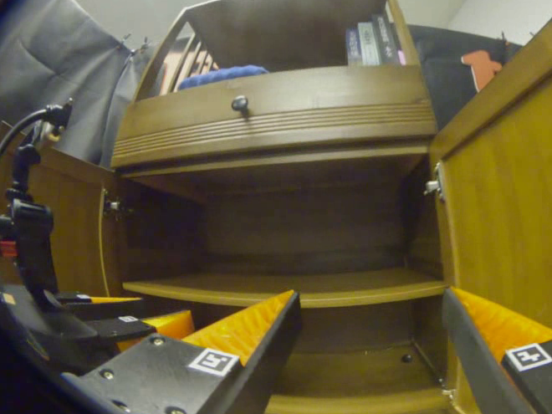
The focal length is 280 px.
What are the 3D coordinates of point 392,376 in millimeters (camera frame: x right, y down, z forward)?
(212, 448, 454)

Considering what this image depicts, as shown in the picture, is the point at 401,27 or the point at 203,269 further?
the point at 203,269

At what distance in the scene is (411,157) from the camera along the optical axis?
0.350 meters

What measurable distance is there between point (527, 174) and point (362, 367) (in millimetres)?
635

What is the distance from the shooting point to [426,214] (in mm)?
401

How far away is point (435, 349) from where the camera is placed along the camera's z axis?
15.29 inches

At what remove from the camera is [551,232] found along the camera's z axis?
104 millimetres

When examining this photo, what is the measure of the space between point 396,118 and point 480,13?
2.026m

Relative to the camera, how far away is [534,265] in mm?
122

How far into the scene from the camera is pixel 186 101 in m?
0.407

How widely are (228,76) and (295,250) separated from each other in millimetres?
494

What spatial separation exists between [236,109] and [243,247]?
1.510 ft

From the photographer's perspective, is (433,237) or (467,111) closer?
(467,111)

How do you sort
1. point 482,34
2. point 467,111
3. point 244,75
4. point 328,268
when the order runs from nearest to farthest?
point 467,111 < point 244,75 < point 328,268 < point 482,34

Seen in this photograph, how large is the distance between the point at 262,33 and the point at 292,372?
1.079 meters

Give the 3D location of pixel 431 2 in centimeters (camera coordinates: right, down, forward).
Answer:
(109.8, -196.9, 132.5)

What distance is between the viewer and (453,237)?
0.870 feet

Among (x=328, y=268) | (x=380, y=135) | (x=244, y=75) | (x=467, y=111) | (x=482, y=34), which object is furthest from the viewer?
(x=482, y=34)

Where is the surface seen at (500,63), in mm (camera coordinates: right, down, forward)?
(852, -668, 642)

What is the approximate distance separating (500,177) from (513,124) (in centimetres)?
5.6

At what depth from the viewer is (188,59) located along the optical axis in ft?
2.111

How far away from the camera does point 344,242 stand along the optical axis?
0.671 metres
